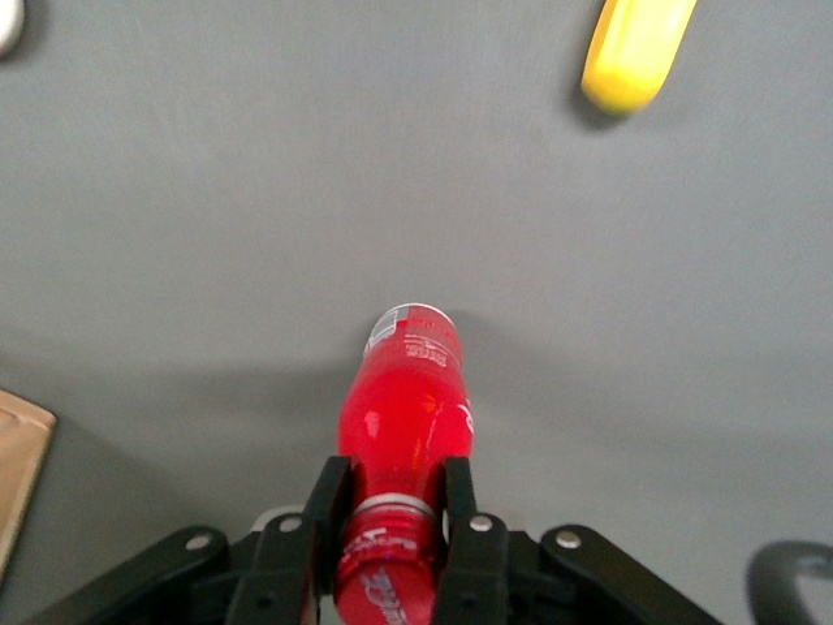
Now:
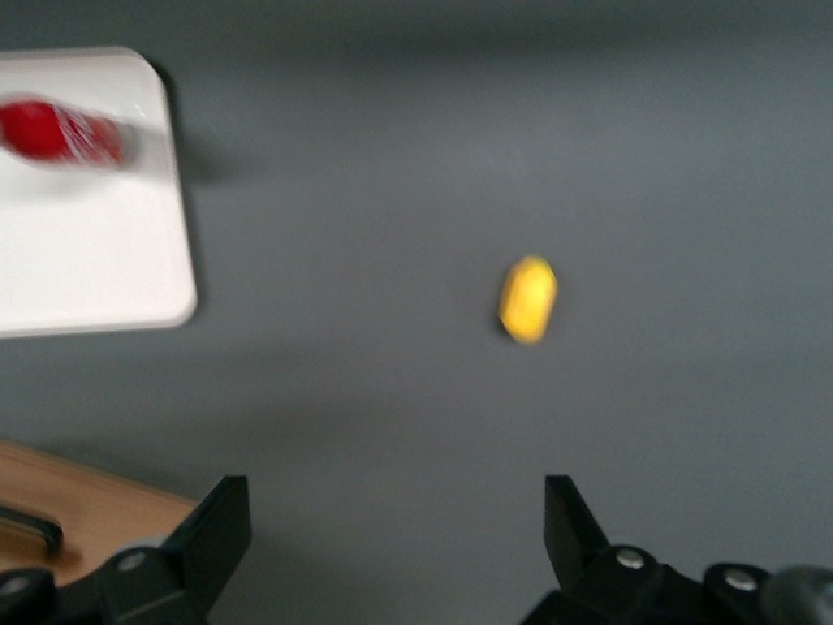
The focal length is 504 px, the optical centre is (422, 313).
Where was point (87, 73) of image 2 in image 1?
out of view
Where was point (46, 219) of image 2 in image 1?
out of view
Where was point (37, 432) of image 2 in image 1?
out of view
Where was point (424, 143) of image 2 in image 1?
out of view
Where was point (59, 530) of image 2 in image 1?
out of view
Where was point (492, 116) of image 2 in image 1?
out of view
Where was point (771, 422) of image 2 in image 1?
out of view
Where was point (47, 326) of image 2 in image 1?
out of view
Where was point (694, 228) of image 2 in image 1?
out of view
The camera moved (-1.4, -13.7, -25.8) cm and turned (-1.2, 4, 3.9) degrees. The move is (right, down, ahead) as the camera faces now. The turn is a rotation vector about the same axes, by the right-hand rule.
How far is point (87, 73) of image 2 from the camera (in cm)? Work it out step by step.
Match in image 1: out of view, so can't triangulate
Estimated depth ~ 47.4 cm
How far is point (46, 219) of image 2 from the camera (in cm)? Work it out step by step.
Match in image 1: out of view, so can't triangulate
Estimated depth ~ 50.1 cm
